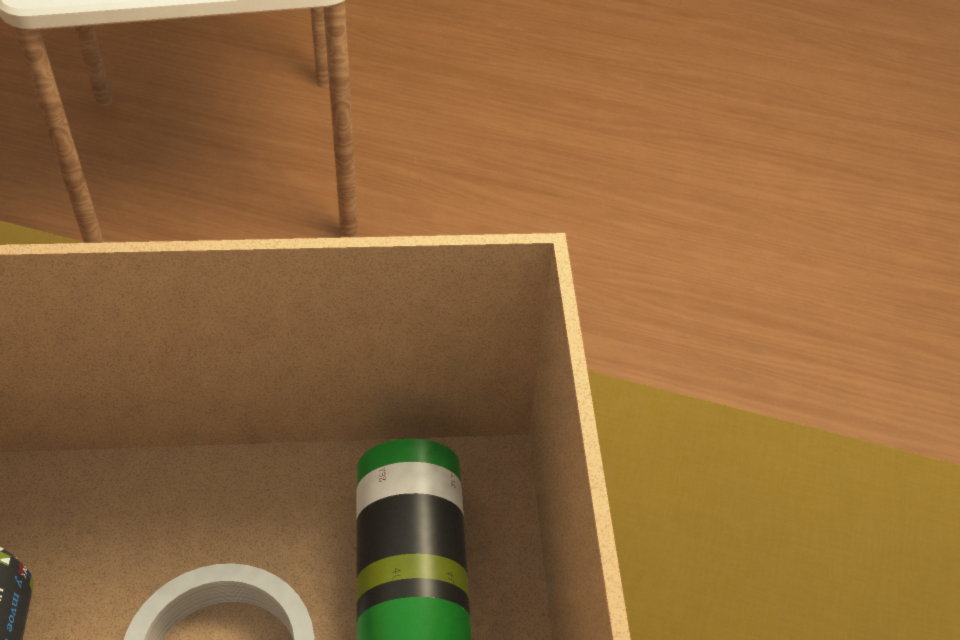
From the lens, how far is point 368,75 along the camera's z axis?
2.055 meters

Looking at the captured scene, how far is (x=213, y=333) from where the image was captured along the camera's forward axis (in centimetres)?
60.1

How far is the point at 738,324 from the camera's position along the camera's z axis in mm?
1711

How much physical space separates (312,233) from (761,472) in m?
1.211

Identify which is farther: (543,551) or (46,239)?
(46,239)

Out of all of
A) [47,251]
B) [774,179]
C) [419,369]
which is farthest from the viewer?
[774,179]

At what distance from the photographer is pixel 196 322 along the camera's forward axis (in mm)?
594

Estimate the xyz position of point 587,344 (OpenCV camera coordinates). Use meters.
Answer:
(0.157, 0.036, 1.675)

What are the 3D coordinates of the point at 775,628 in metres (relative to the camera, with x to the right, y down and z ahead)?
(0.161, 0.168, 0.624)

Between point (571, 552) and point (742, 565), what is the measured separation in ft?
0.520

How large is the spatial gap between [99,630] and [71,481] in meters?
0.097

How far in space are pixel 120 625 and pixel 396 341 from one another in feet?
0.684

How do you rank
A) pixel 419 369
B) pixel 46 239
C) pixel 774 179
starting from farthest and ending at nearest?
1. pixel 774 179
2. pixel 46 239
3. pixel 419 369

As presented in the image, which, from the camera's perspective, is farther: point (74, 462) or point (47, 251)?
point (74, 462)

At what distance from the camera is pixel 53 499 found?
652 mm

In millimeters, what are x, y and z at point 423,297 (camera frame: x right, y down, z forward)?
(-29, -12, 591)

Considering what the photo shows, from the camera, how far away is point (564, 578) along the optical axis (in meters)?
0.559

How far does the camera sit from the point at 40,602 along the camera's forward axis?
2.006 ft

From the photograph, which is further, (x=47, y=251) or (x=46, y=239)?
(x=46, y=239)

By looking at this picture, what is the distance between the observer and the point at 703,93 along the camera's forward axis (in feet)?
6.759

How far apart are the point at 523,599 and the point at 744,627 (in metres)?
0.121

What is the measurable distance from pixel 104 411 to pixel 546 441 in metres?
0.250

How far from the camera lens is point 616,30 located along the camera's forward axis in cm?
217.1
